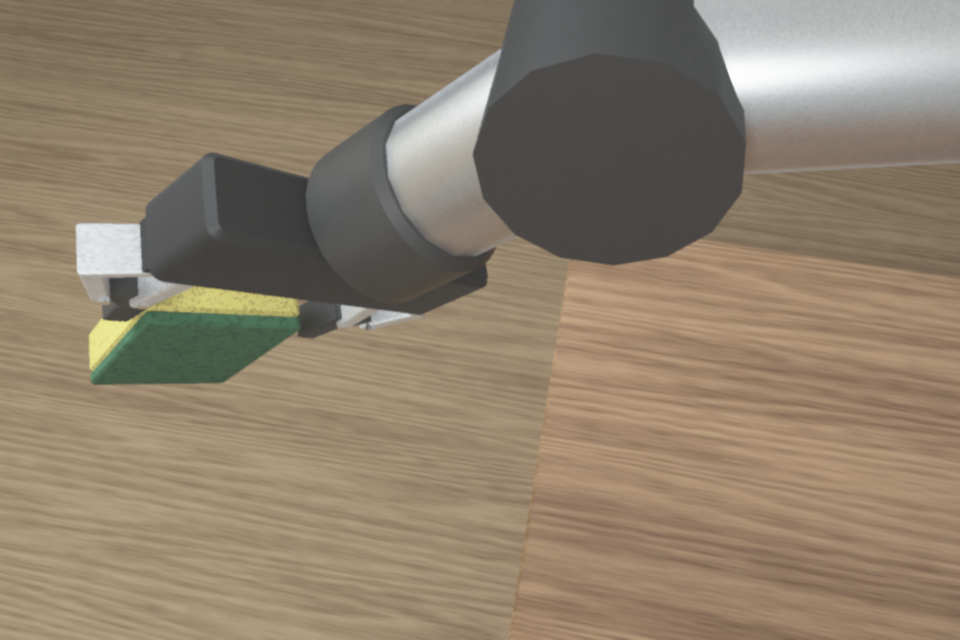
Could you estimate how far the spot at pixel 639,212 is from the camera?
Close to 211 millimetres.
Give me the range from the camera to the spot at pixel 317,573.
About 1232 millimetres.
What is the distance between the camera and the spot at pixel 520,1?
The spot at pixel 520,1 sits about 220 millimetres away.
